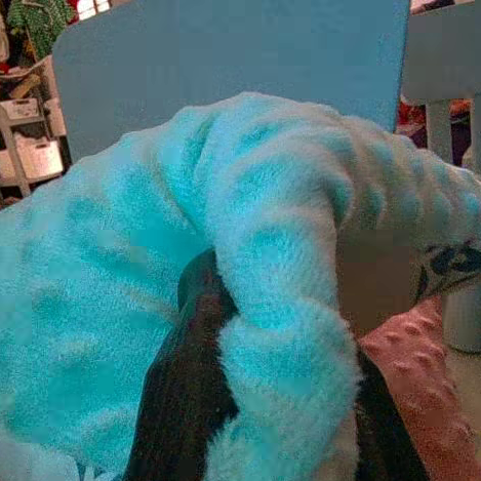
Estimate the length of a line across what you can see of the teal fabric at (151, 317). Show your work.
Actual size ≈ 10.0 cm
Edges: (84, 463), (254, 94)
Size in the image = √((254 − 84)² + (463 − 94)²) = 406 px
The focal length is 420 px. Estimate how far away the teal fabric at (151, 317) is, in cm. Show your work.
Depth = focal length × actual size ÷ size in the image = 420 × 10.0 ÷ 406 = 10.3 cm
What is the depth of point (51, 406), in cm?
10.0
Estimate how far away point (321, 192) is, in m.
0.07
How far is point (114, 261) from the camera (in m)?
0.11
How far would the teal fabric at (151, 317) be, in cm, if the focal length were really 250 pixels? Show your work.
Depth = focal length × actual size ÷ size in the image = 250 × 10.0 ÷ 406 = 6.2 cm
